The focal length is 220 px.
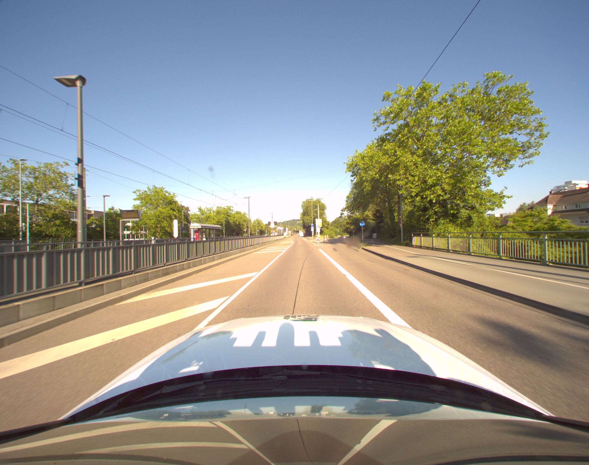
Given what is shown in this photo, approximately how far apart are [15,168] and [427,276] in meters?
43.0

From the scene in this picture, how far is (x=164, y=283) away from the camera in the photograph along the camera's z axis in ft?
22.1

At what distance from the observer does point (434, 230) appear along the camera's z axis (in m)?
18.5

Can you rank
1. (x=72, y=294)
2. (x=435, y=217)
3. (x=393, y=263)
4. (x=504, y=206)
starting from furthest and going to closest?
(x=435, y=217)
(x=504, y=206)
(x=393, y=263)
(x=72, y=294)

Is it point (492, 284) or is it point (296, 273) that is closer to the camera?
point (492, 284)

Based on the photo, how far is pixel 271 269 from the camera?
31.6 feet

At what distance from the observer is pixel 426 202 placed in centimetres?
1800

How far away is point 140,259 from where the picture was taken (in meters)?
6.54

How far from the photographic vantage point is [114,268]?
18.7 ft

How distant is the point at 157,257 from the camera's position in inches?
287

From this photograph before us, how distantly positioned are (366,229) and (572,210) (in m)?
41.0

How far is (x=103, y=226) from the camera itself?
35945 millimetres

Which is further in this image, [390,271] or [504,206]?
[504,206]

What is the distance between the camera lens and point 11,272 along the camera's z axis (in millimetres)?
3658

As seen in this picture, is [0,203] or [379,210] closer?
[0,203]

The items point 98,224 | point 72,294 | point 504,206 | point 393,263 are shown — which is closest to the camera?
point 72,294

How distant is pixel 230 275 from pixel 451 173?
16016 millimetres

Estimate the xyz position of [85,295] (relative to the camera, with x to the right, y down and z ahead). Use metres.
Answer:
(-4.60, 1.36, 4.75)

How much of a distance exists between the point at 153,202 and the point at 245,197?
33.0m

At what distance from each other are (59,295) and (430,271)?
10641mm

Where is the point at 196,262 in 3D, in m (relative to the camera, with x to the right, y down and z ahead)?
(-4.49, 1.36, 9.69)

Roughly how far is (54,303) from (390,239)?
102ft

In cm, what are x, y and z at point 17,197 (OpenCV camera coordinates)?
(-3156, -371, 2477)
